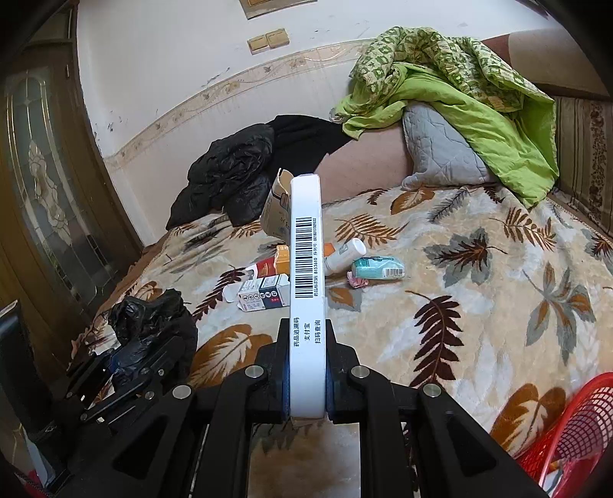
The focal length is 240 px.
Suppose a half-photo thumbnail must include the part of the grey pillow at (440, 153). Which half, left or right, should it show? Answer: right
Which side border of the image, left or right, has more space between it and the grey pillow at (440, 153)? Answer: left
